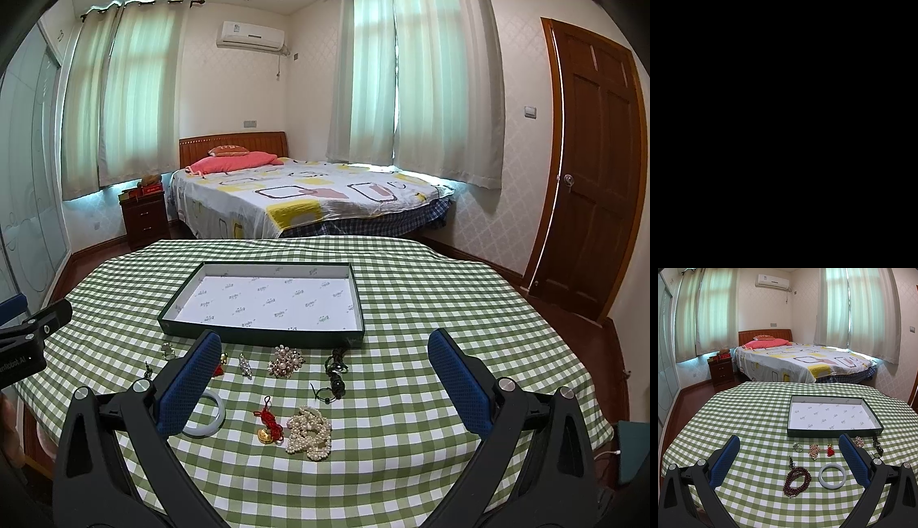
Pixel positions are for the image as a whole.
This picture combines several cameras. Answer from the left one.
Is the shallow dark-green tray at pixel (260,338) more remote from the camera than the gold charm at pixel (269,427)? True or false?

true

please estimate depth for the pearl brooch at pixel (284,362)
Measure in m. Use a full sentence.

Seen from the camera, the pearl brooch at pixel (284,362) lies at a depth of 0.32 m.

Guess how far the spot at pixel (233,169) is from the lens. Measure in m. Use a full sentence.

From the lens, the spot at pixel (233,169) is about 2.12 m away.

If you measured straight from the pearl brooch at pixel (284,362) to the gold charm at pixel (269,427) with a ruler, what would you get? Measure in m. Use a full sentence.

The distance of the pearl brooch at pixel (284,362) from the gold charm at pixel (269,427) is about 0.10 m.

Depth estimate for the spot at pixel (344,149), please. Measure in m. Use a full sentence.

The camera depth at the spot at pixel (344,149) is 2.20 m.

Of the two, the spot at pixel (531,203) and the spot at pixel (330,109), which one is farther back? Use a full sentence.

Between the spot at pixel (330,109) and the spot at pixel (531,203), the one that lies farther from the camera is the spot at pixel (330,109).

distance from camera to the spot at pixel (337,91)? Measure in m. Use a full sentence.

From where the picture was taken, the spot at pixel (337,91) is about 2.01 m away.

